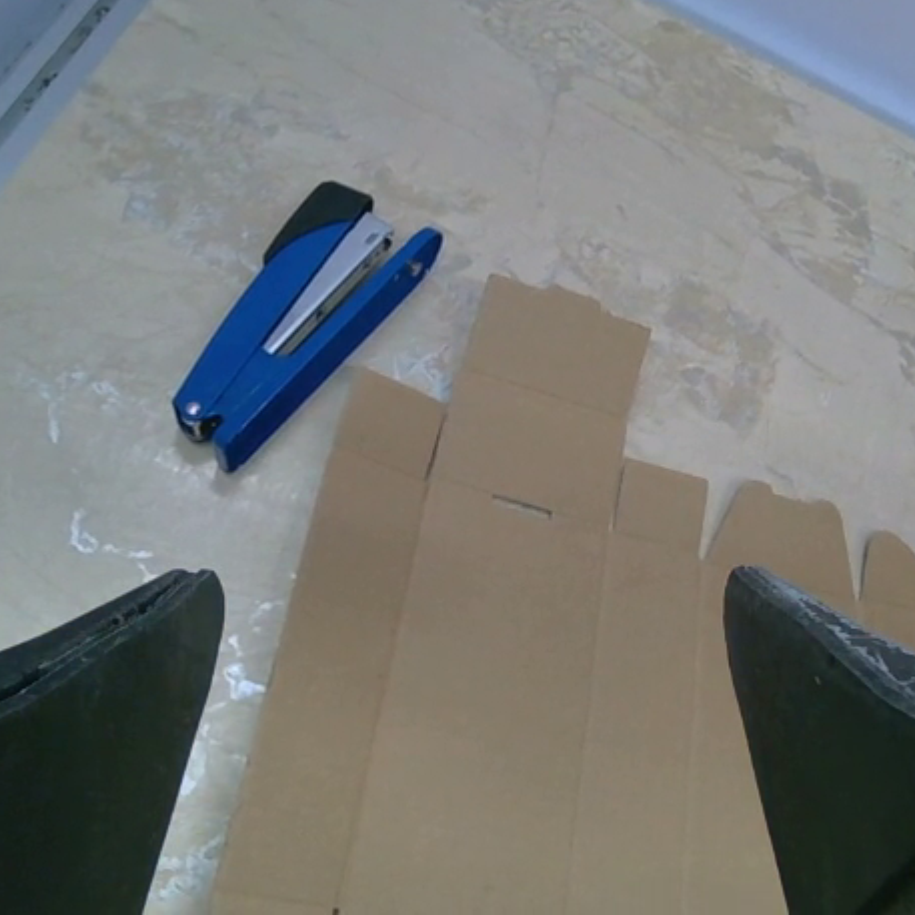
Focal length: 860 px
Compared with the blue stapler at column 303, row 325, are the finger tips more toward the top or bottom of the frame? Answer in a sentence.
The finger tips are nearer the bottom of the frame than the blue stapler at column 303, row 325.
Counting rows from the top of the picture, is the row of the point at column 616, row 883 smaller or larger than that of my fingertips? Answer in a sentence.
The row number is larger for the point at column 616, row 883.
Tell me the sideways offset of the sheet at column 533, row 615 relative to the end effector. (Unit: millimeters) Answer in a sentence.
Measured left/right from the fingertips, the sheet at column 533, row 615 sits 17 mm right.
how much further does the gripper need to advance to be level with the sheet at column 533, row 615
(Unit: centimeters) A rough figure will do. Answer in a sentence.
Only counting the approach direction, the sheet at column 533, row 615 is forward of the fingertip plane by 12 cm.
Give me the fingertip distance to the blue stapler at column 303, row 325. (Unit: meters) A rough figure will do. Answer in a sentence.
Right now, the blue stapler at column 303, row 325 is 0.27 m from the gripper tips.
